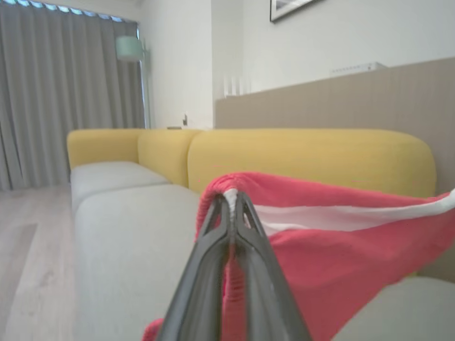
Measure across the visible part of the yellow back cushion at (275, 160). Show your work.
Actual size ≈ 109.2 cm
Edges: (188, 159), (434, 164)
Apparent size = √((434 − 188)² + (164 − 159)²) = 246 px
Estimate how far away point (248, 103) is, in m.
1.373
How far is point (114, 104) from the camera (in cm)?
295.3
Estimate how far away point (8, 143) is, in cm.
241.1
